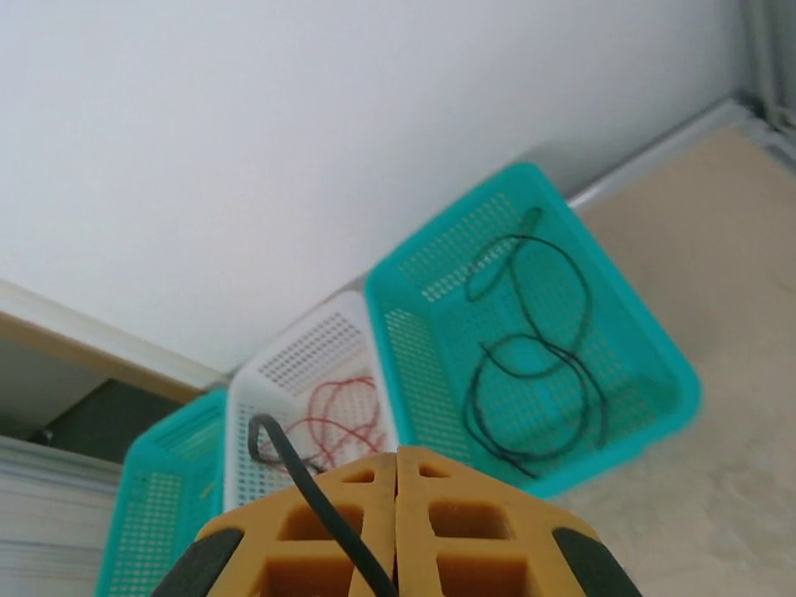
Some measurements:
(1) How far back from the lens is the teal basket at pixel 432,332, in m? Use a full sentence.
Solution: In camera coordinates, the teal basket at pixel 432,332 has a depth of 0.661 m.
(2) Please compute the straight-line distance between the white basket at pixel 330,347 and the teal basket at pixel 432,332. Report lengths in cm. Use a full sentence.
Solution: The distance from the white basket at pixel 330,347 to the teal basket at pixel 432,332 is 15.9 cm.
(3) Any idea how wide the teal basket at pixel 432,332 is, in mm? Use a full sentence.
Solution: For the teal basket at pixel 432,332, the width is 262 mm.
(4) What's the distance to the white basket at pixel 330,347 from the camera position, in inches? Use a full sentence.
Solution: Measured from the camera, the white basket at pixel 330,347 is 28.3 in away.
